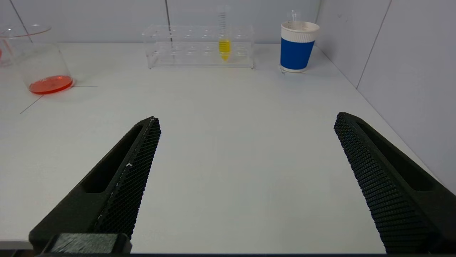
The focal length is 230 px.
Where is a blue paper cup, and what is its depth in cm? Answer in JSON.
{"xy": [300, 36], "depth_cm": 44.7}
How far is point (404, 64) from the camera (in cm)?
32.7
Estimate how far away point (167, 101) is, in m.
0.409
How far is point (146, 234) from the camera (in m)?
0.219
